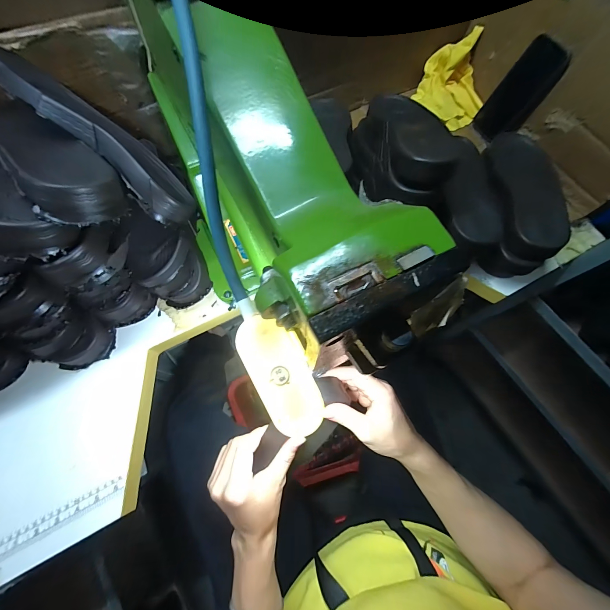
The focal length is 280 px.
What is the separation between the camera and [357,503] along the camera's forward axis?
77.2cm

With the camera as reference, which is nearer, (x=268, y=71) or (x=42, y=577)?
(x=268, y=71)

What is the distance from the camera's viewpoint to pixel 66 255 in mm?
305

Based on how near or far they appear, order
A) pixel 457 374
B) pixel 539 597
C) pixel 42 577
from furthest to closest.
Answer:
1. pixel 457 374
2. pixel 42 577
3. pixel 539 597

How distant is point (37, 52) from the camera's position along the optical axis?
367 mm

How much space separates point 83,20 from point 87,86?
74mm

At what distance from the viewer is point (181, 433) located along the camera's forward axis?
91.1 centimetres

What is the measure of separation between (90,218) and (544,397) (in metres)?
1.06

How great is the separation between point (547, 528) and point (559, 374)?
0.67m

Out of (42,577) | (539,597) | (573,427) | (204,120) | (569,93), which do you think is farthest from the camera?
(573,427)

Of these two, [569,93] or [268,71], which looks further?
[569,93]

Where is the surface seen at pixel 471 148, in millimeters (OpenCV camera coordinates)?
(315, -296, 523)

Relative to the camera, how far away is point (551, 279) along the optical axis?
576 mm

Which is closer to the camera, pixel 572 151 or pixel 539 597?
pixel 539 597

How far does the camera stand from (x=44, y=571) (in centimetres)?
57.1

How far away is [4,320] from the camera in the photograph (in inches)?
13.28

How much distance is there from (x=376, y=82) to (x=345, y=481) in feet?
3.42

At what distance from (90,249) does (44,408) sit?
0.29 m

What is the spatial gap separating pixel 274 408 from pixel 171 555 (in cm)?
97.9

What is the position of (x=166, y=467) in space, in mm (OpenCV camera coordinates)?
(-437, 515, 876)

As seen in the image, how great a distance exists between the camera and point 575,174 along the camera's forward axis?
0.54 meters

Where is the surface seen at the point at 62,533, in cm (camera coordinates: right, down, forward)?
(-31.8, 30.0, 36.4)

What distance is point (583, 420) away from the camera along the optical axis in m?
0.70
